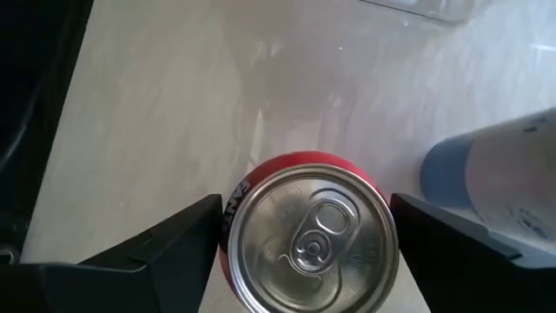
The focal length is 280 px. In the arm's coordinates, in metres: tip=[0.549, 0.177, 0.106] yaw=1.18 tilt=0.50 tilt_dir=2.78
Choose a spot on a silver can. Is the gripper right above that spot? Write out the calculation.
Silver can: at (314, 239)
Where the gripper would land: (309, 204)
Offset right in the image ~ 0.000 m
Offset up in the image ~ -0.010 m
Image right, in the arm's axes = (cos(yaw), sin(yaw)) = (cos(1.18), sin(1.18)) = (0.381, 0.925)
Image up, in the arm's axes = (-sin(yaw), cos(yaw)) = (-0.925, 0.381)
Move = offset right * image right + offset up * image up = 0.000 * (0.381, 0.925) + (-0.010) * (-0.925, 0.381) = (0.009, -0.004) m
New position = tip + move = (0.549, 0.177) + (0.009, -0.004) = (0.558, 0.173) m
Length of the move = sqrt(0.009**2 + (-0.004)**2) = 0.010 m
Lined up (within 0.02 m)? 0.010 < 0.02, so yes
